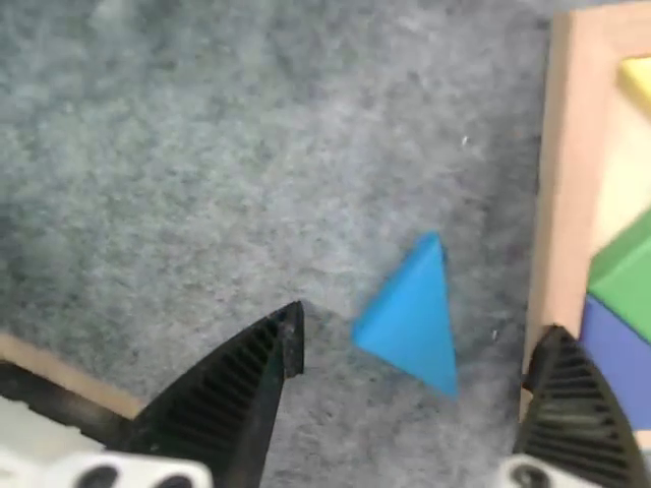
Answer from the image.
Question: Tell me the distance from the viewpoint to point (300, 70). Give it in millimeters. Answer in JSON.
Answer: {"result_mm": 98}

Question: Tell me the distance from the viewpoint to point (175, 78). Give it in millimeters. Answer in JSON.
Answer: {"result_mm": 97}

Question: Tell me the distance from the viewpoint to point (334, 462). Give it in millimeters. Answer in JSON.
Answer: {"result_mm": 145}

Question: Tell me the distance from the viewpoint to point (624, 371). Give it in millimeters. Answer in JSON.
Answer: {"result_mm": 122}

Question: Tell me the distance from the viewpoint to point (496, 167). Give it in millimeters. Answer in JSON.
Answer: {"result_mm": 109}

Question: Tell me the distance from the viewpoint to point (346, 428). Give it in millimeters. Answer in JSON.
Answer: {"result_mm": 140}

